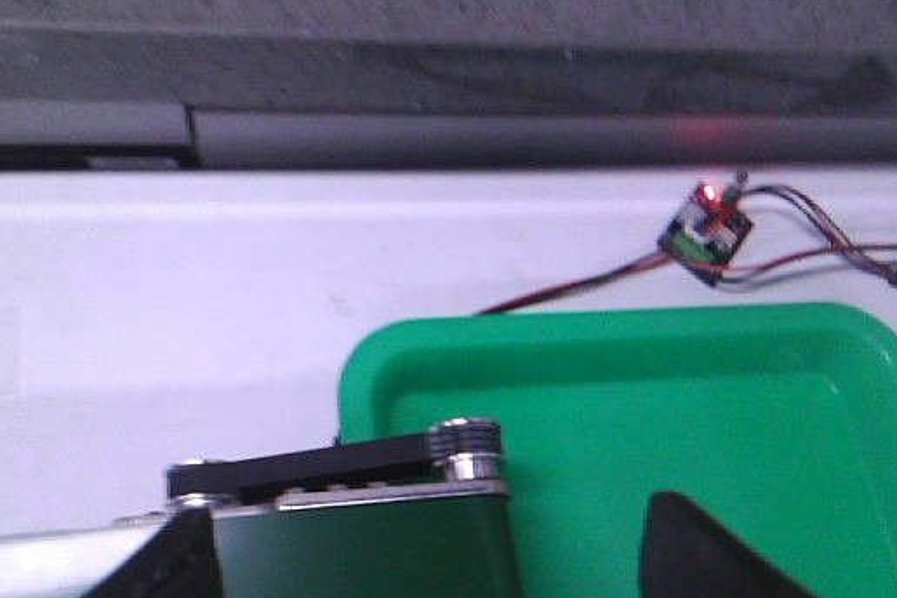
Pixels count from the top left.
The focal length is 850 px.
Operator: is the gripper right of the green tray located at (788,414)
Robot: no
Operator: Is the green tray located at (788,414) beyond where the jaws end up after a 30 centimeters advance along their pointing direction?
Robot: no
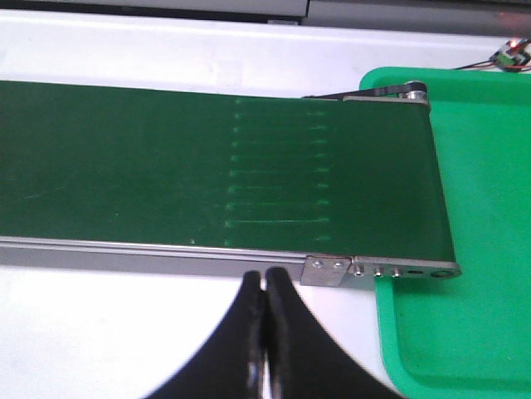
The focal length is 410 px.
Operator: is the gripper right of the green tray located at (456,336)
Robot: no
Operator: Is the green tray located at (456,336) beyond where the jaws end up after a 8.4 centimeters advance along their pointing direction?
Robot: yes
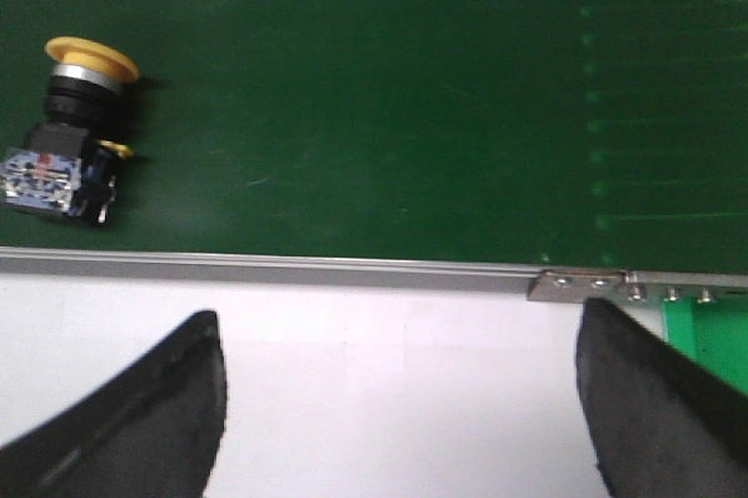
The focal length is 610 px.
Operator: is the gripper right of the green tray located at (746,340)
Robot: no
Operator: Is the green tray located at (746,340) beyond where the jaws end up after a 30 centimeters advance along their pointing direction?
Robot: no
